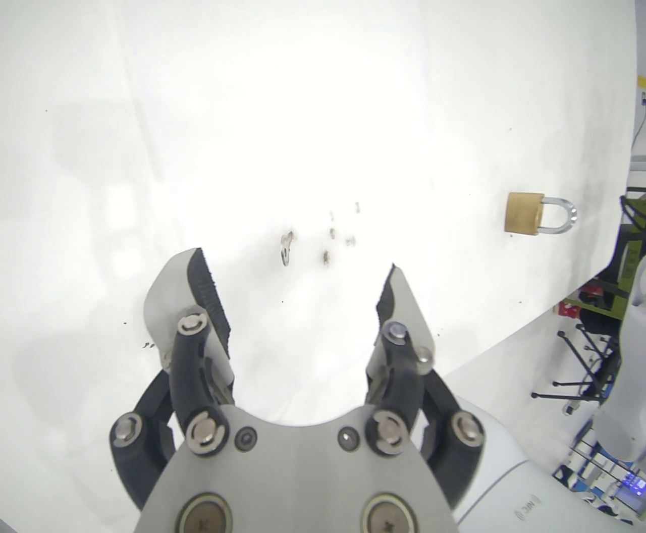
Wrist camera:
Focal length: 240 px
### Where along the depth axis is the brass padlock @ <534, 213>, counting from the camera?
Around 24.3 centimetres.

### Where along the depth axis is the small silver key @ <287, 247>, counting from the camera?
Around 17.4 centimetres.

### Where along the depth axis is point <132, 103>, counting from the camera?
Around 11.9 centimetres.

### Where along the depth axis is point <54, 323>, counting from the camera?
Around 13.1 centimetres.

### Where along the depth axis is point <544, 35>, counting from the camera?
Around 22.5 centimetres.

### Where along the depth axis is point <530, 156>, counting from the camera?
Around 26.1 centimetres.

